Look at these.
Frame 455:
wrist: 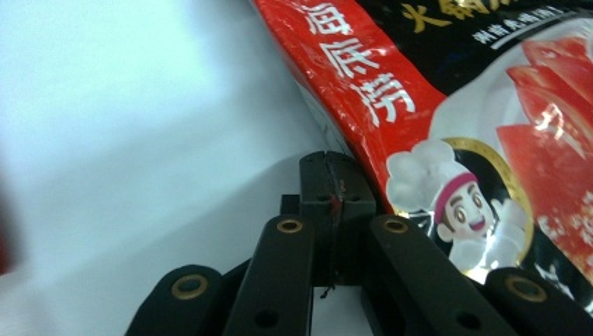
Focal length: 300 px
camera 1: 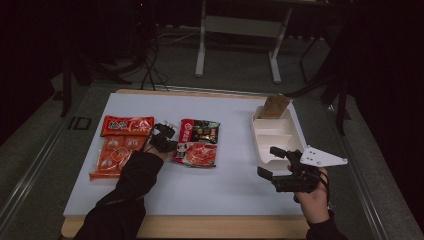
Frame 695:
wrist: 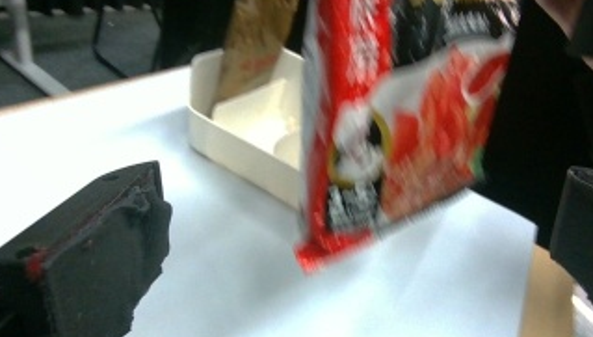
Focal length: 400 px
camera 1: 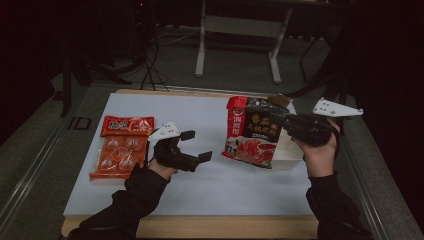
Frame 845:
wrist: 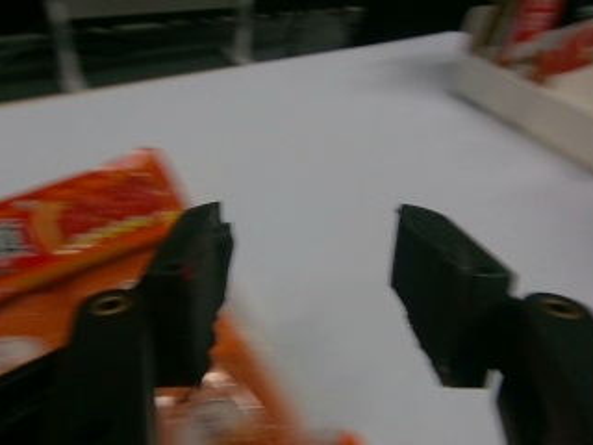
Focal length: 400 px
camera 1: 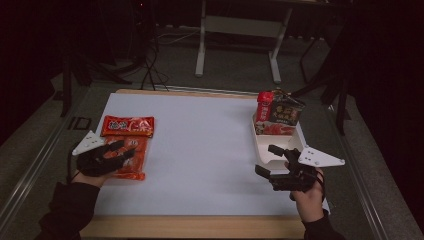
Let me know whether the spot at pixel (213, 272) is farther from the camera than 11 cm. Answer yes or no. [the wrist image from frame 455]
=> no
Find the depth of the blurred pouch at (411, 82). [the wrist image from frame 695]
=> approx. 20 cm
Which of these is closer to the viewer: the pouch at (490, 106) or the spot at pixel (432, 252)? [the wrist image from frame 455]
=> the spot at pixel (432, 252)
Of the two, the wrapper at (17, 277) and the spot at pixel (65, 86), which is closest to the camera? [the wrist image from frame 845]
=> the wrapper at (17, 277)
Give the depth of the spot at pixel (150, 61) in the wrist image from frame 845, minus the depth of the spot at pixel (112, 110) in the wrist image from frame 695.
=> 135 cm
